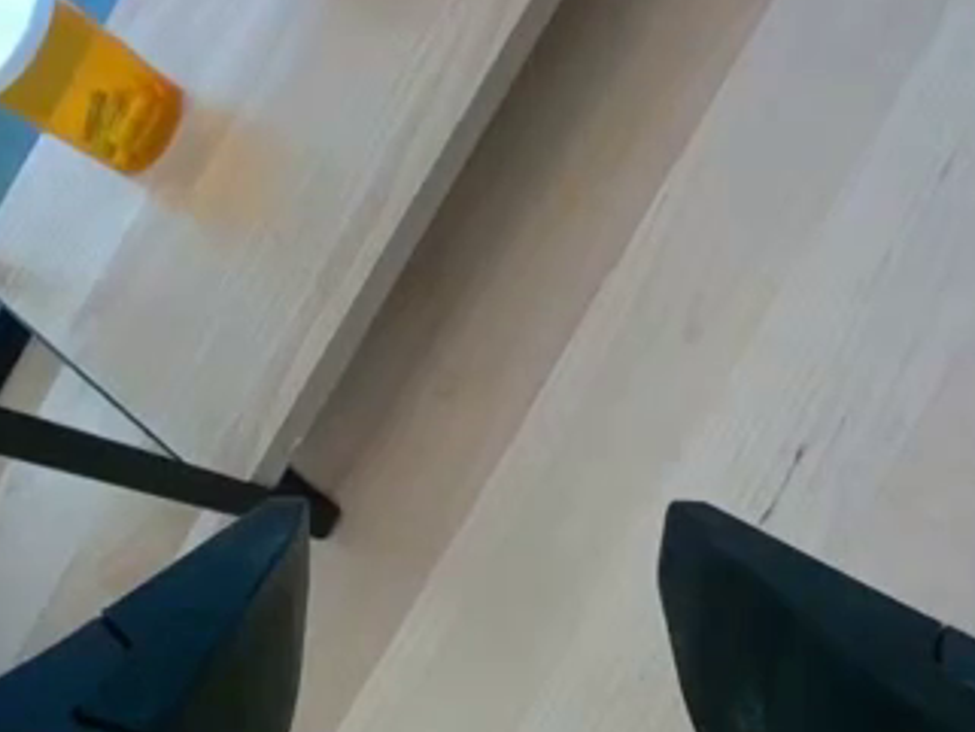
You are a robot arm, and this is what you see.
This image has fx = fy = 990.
gripper tip distance to the orange bottle seen at column 71, row 74 (centimeters): 27.3
